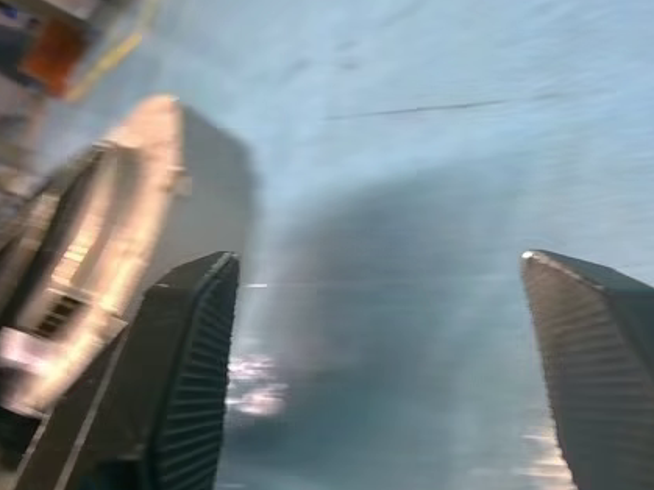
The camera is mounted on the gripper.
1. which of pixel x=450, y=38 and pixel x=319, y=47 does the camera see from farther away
Pixel x=319, y=47.
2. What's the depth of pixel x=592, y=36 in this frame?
174 mm.
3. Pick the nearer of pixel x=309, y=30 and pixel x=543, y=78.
Pixel x=543, y=78.
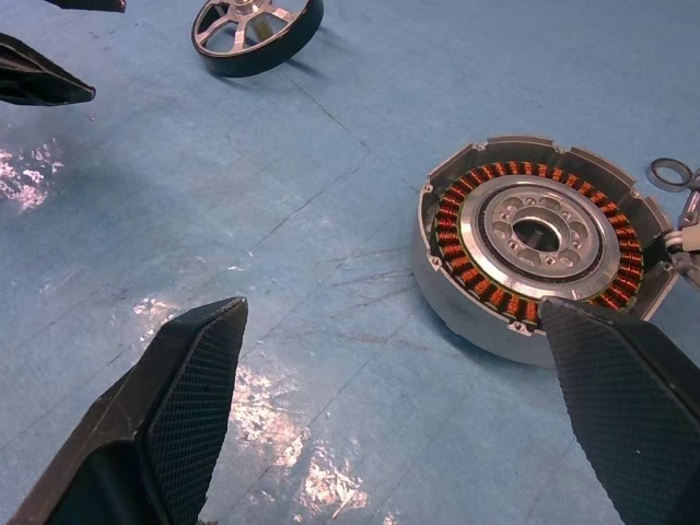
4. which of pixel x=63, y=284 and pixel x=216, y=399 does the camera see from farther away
Pixel x=63, y=284.
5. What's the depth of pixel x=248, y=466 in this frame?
152 mm.
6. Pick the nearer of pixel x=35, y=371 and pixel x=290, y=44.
Pixel x=35, y=371.
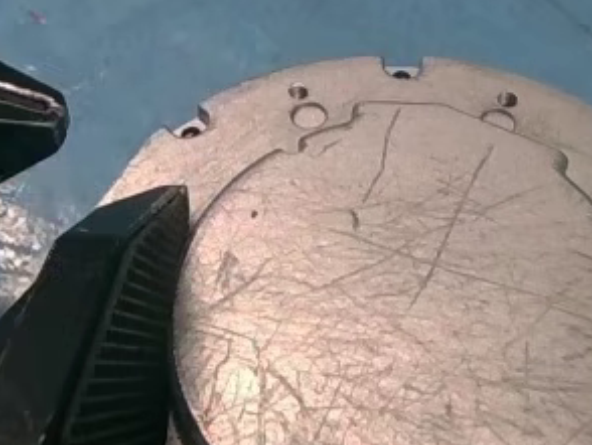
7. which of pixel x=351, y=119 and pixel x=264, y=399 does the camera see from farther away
Pixel x=351, y=119.
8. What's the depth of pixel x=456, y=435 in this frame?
85 mm.
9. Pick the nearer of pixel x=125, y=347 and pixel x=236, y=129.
Pixel x=125, y=347.
